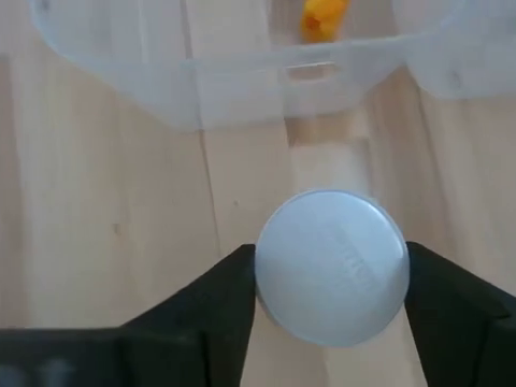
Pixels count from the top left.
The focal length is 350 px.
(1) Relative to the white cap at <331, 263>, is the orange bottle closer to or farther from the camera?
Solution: farther
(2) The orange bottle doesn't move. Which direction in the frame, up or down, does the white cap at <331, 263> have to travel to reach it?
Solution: up
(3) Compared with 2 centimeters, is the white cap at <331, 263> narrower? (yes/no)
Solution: no
